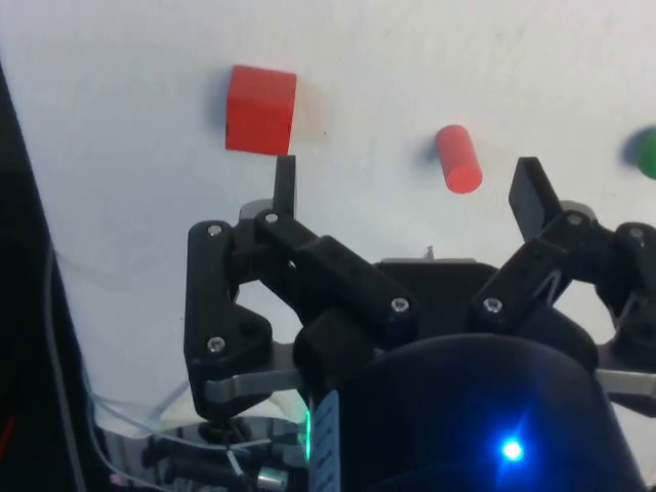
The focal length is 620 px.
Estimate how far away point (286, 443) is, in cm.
80.1
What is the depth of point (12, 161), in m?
1.188
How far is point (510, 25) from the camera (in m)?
0.476
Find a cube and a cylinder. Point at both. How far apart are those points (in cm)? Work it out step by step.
Cube: at (261, 109), depth ≈ 46.5 cm
Cylinder: at (458, 158), depth ≈ 49.6 cm
Difference in the image plane ≈ 15.6 cm
Depth difference = 49.6 − 46.5 = 3.1 cm
Straight-line distance = √(difference in the image plane² + depth difference²) = √(15.6² + 3.1²) = 15.9 cm
